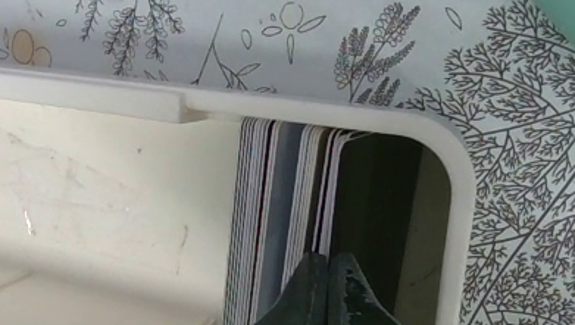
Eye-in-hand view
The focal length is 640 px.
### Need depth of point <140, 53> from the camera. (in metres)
Close to 0.229 metres.

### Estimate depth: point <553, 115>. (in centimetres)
It's roughly 17.5 centimetres from the lens.

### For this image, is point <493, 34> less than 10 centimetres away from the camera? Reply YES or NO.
NO

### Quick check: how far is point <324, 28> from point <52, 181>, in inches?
Best guess: 4.9 inches.

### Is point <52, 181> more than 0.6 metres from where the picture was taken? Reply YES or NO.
NO

